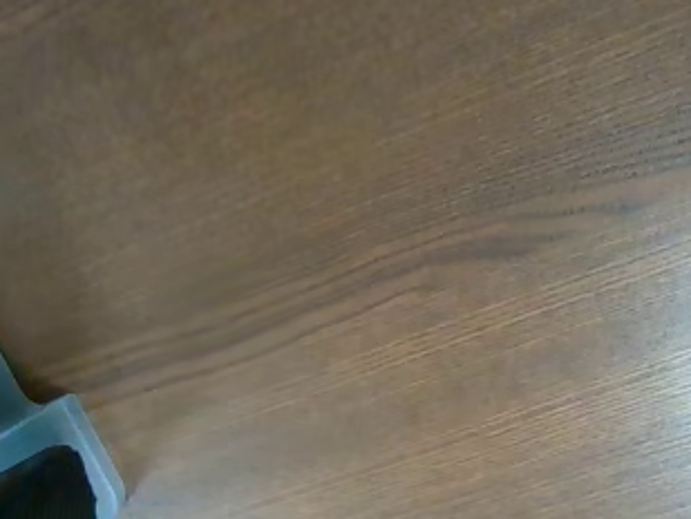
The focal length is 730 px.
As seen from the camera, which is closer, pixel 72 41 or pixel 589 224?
pixel 589 224

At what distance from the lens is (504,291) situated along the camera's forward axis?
12.55 inches

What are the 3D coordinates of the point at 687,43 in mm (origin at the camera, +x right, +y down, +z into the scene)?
(141, -89, 280)

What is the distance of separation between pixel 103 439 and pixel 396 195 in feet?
0.617

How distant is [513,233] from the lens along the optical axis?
12.28 inches

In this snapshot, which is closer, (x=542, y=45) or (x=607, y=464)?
(x=542, y=45)

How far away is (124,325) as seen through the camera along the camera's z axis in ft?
1.168

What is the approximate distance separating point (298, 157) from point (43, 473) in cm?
24.1

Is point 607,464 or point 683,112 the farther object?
point 607,464

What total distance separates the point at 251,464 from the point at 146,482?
0.054 m

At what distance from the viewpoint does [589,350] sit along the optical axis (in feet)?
1.043

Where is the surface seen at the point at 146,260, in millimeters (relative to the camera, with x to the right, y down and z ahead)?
(-89, 0, 346)

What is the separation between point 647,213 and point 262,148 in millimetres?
170

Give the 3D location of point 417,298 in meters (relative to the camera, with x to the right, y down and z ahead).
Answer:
(0.033, 0.017, 0.327)

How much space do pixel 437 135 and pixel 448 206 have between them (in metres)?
0.032

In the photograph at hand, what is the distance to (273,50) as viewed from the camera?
31.2 centimetres

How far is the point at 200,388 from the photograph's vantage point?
1.171 ft

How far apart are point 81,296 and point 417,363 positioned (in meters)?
0.159

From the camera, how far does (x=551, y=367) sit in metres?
0.323

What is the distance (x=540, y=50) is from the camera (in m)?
0.292

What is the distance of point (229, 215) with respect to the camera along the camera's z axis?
334 mm
